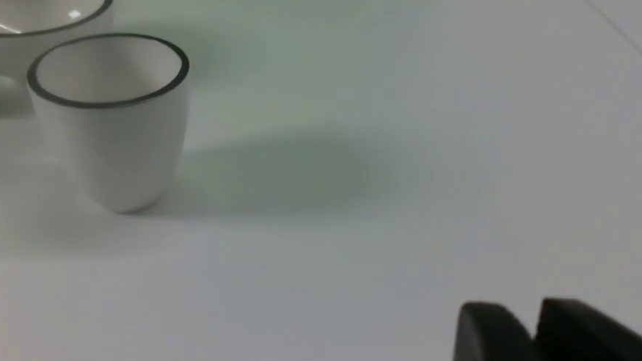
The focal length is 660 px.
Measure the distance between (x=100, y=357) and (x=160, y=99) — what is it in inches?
4.71

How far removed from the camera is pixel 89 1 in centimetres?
46.5

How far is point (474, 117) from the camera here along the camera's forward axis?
0.460 m

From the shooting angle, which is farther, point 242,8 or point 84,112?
point 242,8

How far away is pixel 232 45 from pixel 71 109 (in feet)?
0.798

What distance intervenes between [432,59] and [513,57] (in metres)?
0.064

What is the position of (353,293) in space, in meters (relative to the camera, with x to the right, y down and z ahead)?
(0.016, 0.055, 0.325)

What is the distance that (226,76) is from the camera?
1.601 feet

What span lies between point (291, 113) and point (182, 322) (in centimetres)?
19.0

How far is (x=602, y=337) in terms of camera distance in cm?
9.9

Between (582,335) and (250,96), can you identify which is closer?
(582,335)

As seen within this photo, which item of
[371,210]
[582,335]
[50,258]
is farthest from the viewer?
[371,210]

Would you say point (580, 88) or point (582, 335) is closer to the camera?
point (582, 335)

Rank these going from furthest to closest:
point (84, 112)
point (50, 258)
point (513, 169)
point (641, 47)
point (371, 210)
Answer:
point (641, 47) > point (513, 169) > point (371, 210) > point (50, 258) > point (84, 112)

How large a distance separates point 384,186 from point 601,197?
0.125 metres

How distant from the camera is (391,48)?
538 mm

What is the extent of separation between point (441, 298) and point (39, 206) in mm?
220

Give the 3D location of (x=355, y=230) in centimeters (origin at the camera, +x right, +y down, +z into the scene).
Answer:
(1.9, 2.7, 36.1)

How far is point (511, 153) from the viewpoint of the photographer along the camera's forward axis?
1.404ft

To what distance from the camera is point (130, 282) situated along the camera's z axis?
0.320m

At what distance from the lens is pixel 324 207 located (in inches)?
14.78

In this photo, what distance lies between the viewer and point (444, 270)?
34.1 centimetres

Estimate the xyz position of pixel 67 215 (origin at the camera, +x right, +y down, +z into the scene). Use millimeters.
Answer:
(-138, 19, 356)
